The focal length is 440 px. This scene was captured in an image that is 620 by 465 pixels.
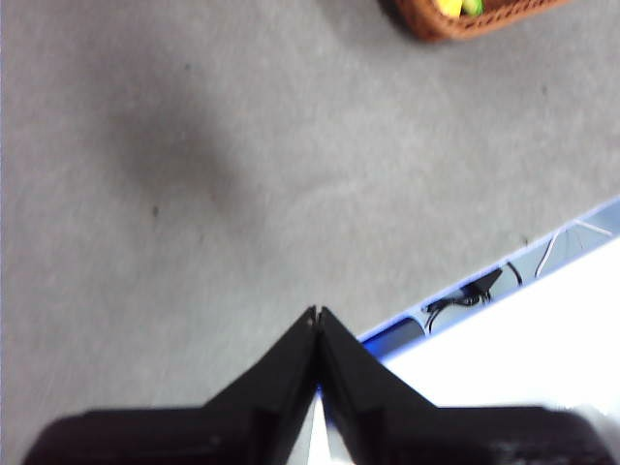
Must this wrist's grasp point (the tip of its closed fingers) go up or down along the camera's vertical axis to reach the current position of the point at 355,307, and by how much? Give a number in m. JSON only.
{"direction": "down", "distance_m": 0.032}

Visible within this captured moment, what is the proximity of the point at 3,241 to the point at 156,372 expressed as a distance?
0.135m

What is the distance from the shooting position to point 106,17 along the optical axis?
1.145 feet

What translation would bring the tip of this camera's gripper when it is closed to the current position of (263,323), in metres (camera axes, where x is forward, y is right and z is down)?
(0.193, -0.039, 0.040)

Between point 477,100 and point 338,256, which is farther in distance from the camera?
point 477,100

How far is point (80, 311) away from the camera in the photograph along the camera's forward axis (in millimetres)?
299

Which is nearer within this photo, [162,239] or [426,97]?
[162,239]

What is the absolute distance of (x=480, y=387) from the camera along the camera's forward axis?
37.2cm

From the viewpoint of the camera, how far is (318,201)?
35.7 cm

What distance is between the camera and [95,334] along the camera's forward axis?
0.298 m

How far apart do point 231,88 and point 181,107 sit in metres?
0.043

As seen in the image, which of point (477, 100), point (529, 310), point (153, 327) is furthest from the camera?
point (477, 100)

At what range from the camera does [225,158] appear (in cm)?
34.6

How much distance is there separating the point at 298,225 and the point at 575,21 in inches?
15.25

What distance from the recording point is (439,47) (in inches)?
16.57

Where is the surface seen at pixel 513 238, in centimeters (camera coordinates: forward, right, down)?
(39.3, 17.5, 0.5)

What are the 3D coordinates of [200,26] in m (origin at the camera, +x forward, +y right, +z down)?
(0.366, -0.097, -0.171)

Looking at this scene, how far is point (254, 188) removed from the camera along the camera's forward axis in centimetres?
34.6

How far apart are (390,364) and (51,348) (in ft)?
0.791

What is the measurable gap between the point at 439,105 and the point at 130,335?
0.323m

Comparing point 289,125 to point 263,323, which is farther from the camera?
point 289,125

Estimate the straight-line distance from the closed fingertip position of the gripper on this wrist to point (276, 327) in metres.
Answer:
0.201

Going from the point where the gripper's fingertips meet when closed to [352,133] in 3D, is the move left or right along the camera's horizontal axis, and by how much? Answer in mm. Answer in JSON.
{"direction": "right", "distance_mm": 30}

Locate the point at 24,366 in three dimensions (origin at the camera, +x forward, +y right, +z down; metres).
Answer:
(0.284, -0.188, 0.086)

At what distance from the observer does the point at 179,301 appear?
0.315 meters

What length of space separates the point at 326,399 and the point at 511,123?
0.394 meters

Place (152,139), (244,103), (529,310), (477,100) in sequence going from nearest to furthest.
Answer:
(152,139), (244,103), (529,310), (477,100)
